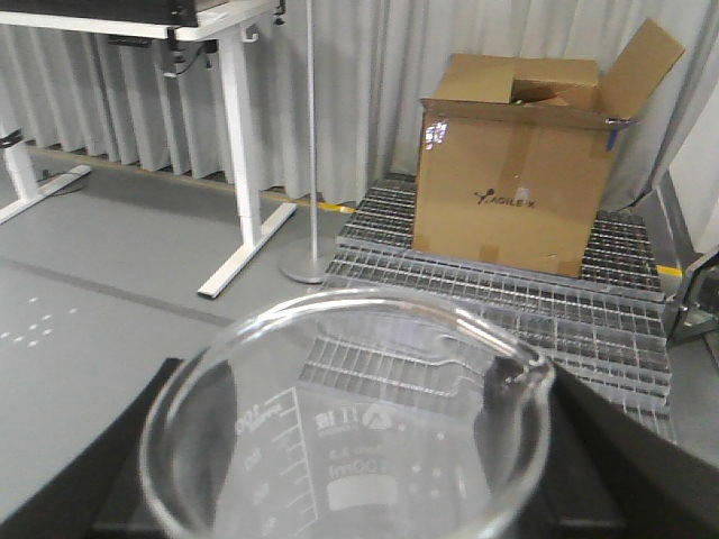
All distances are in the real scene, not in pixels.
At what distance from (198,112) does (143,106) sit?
0.262 metres

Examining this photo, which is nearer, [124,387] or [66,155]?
[124,387]

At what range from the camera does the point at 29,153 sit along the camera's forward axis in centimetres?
272.4

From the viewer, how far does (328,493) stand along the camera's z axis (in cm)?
12.4

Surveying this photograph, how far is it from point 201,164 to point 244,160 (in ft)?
2.299

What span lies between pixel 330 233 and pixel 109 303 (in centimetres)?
82.7

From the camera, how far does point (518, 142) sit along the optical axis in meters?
1.447

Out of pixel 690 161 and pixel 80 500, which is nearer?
pixel 80 500

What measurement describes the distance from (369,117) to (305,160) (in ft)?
1.238

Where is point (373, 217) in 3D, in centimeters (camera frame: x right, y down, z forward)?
(5.3, -11.7, 190.7)

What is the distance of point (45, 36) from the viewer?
2.399m

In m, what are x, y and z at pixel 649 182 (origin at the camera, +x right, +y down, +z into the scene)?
(1.015, -0.240, 1.942)

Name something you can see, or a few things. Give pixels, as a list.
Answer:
- clear glass beaker (371, 449)

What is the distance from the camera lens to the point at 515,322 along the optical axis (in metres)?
1.553

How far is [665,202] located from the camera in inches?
86.68

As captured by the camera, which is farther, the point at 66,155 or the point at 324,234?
the point at 66,155

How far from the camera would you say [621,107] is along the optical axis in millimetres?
1436

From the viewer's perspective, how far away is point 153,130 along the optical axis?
2.478m
